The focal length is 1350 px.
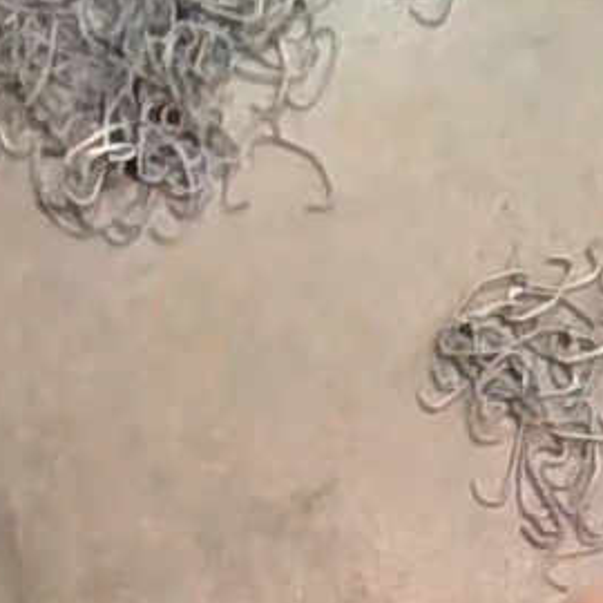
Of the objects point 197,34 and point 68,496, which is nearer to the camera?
point 68,496

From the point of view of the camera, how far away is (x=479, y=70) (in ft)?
1.655

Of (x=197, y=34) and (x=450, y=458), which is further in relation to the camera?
(x=197, y=34)

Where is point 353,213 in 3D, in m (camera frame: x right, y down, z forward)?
(0.019, -0.032, 0.483)

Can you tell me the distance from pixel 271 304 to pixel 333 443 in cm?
5.4

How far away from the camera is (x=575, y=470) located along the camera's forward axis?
0.441 metres

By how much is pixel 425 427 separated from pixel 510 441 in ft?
0.094

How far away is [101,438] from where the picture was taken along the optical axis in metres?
0.455

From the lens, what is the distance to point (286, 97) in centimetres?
50.2

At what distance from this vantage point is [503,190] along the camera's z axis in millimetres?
483

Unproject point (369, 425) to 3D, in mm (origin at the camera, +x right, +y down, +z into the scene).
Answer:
(23, 41, 453)

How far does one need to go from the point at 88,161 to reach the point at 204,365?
0.291 feet

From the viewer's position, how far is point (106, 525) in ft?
1.457

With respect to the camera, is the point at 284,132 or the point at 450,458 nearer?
the point at 450,458

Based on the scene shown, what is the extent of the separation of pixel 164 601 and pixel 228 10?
0.728 ft

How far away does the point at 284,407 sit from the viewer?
0.456 metres

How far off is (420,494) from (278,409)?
56mm

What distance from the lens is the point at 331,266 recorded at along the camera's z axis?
1.558ft

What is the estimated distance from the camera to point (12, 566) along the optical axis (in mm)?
440

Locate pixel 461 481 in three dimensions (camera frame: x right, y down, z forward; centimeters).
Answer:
(5.3, 5.9, 44.4)

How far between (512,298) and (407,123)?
8.0 centimetres
